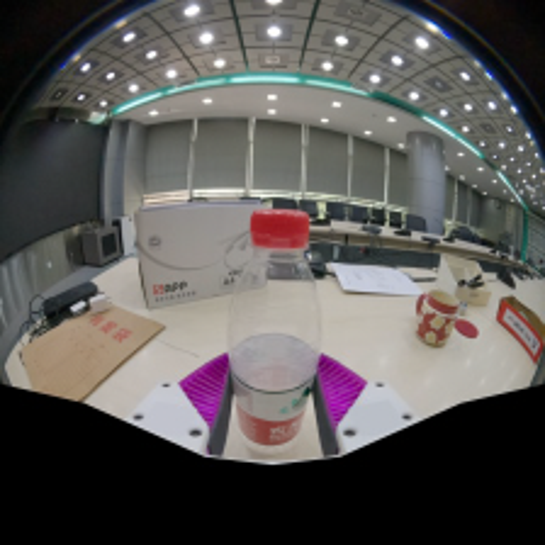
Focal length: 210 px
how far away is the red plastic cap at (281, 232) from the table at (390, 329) 39 cm
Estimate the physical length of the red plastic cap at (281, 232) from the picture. 3 cm
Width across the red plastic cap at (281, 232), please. 2 cm
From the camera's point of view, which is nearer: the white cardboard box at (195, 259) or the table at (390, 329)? the table
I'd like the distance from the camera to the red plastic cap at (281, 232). 10 cm
